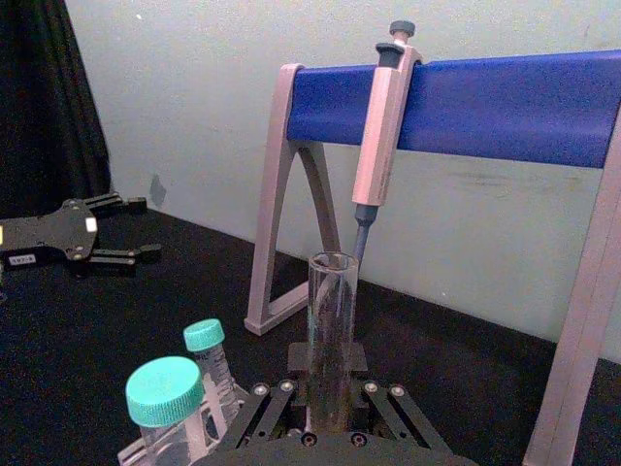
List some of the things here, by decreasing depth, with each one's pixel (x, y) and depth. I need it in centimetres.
black curtain: [53, 149], 87.3 cm
pipette: [392, 76], 27.1 cm
plastic tube with turquoise cap: [205, 338], 21.0 cm
plastic tube with turquoise cap: [164, 396], 16.8 cm

